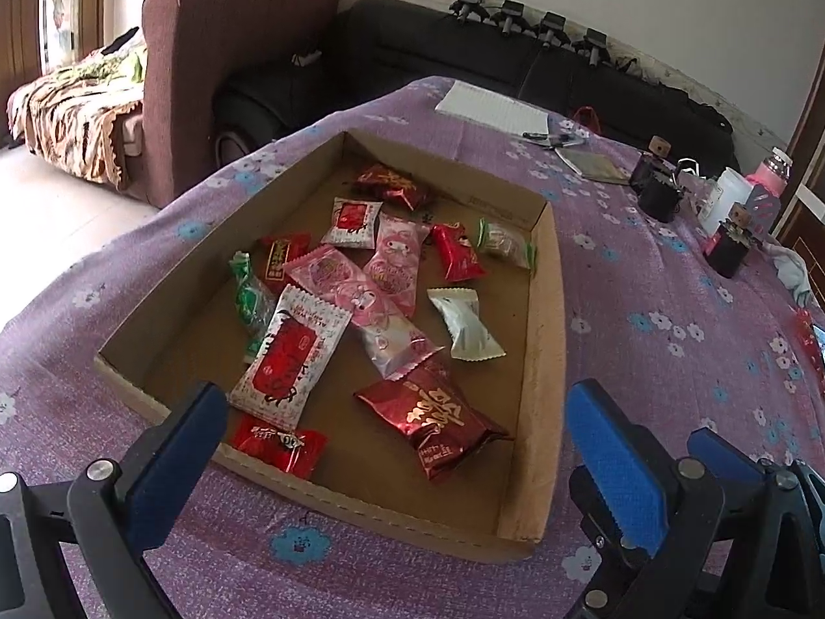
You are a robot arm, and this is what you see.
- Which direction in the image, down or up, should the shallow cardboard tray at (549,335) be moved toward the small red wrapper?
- down
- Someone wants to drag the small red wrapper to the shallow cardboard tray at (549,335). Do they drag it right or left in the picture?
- right
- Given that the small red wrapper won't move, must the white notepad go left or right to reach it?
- left
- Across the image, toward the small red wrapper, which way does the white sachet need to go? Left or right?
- left
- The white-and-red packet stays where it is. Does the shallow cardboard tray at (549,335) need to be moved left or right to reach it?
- left
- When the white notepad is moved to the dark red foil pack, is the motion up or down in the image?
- down
